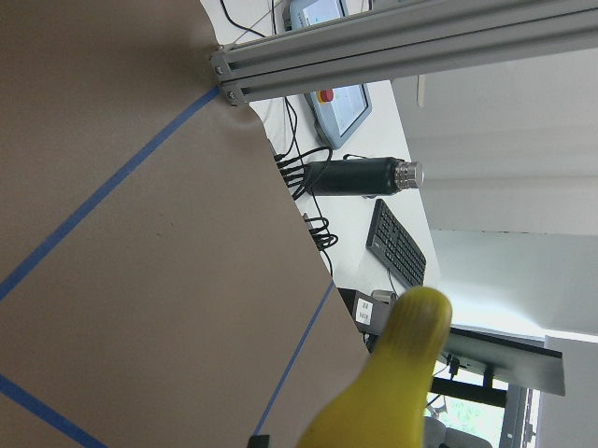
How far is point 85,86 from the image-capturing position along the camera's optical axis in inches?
15.21

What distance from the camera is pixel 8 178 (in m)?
0.338

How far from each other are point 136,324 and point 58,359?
8.0 cm

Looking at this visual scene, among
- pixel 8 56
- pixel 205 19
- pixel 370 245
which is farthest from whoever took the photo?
pixel 370 245

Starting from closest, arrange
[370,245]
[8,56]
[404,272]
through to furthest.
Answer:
[8,56] → [370,245] → [404,272]

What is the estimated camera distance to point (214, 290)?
1.737 ft

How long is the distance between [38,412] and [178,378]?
152mm

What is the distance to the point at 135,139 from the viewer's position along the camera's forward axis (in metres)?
0.430

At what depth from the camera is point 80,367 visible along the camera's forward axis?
39.2 centimetres

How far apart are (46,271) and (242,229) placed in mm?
249

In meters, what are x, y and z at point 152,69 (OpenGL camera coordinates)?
(-0.150, 0.160, -0.444)

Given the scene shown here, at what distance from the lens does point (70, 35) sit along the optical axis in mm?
373

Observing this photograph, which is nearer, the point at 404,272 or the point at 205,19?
the point at 205,19

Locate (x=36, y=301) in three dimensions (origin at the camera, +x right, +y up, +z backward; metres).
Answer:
(-0.217, -0.062, -0.359)

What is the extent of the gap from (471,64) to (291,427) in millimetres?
574

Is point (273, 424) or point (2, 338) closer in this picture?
point (2, 338)

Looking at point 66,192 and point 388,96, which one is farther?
point 388,96

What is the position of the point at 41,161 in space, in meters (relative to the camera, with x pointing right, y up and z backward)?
(-0.213, 0.053, -0.357)

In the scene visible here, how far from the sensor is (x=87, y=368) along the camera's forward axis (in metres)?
0.397

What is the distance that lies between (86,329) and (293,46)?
34.0 cm

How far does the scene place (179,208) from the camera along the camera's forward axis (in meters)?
0.480

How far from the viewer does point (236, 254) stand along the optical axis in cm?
56.0

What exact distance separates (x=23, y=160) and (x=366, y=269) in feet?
2.926
